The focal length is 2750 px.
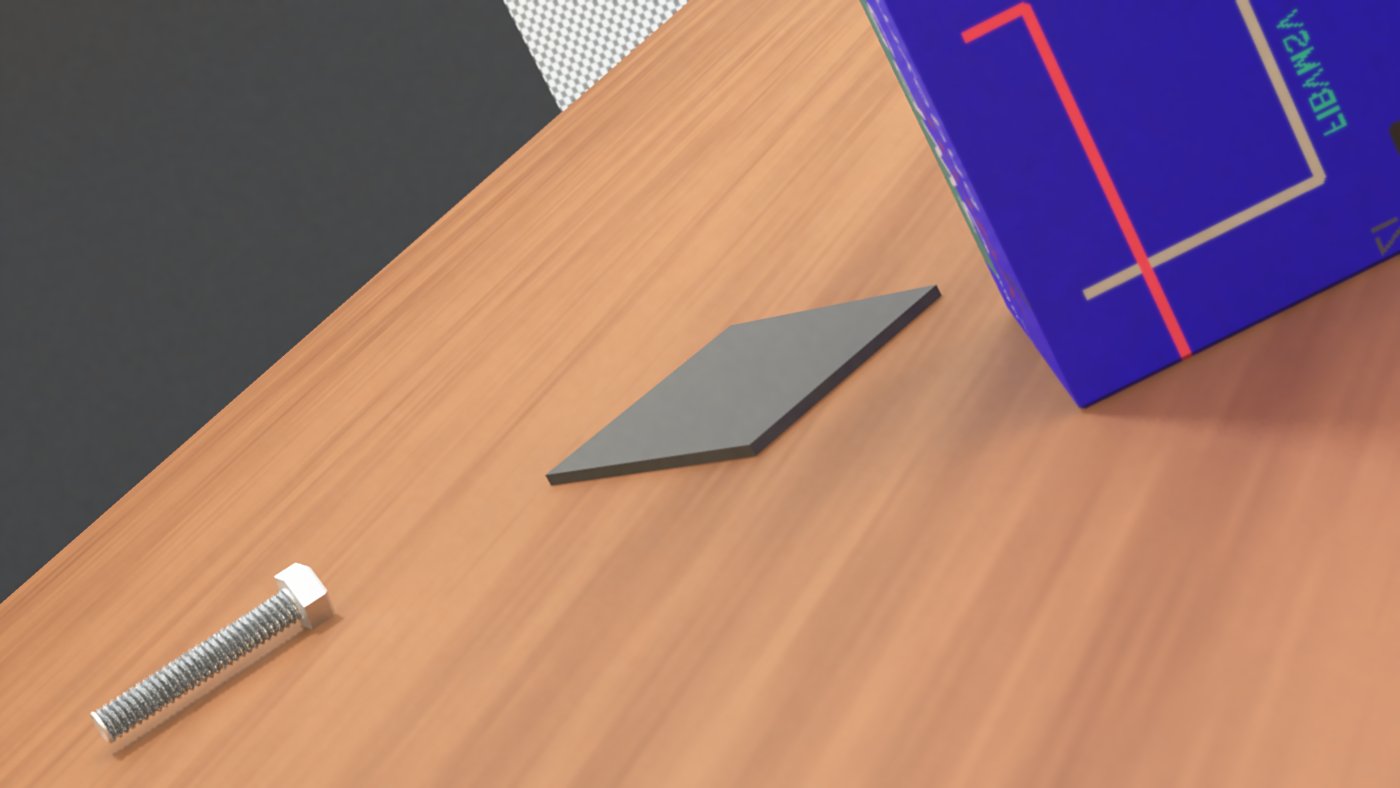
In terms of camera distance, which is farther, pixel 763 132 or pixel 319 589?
pixel 763 132

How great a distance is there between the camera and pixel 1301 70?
1.154 feet

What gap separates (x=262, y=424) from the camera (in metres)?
0.597

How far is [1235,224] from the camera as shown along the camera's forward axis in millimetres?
357

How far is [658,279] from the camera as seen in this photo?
0.545m

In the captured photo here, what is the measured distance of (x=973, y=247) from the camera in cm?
45.9

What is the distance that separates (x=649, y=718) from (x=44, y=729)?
16.2cm

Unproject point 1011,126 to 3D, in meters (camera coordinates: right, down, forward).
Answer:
(0.040, -0.034, 0.351)

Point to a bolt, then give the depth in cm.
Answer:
(219,651), 43.2 cm

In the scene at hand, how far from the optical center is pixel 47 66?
3.054 feet

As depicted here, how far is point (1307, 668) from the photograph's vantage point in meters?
0.268

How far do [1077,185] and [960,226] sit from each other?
0.396 feet

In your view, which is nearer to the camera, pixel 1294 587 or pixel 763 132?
pixel 1294 587

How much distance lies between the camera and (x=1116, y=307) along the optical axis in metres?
0.359

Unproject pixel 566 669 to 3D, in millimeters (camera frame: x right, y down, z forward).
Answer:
(-18, 37, 366)

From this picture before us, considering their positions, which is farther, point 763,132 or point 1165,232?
point 763,132

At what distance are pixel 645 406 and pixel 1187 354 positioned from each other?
0.397ft

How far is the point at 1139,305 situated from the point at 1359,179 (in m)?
0.032
